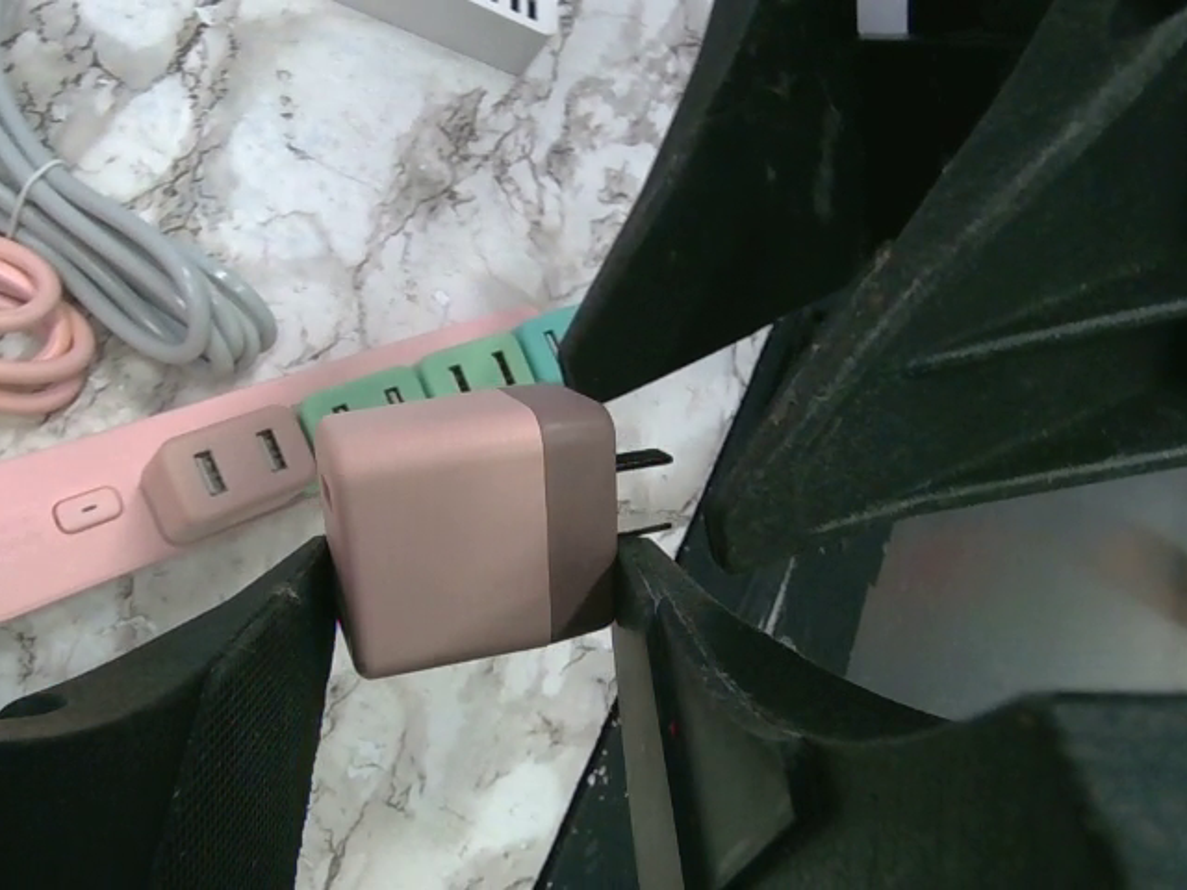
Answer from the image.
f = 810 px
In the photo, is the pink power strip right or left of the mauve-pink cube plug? left
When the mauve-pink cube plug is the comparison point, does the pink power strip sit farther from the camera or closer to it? farther
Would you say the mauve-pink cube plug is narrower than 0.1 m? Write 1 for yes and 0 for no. 1
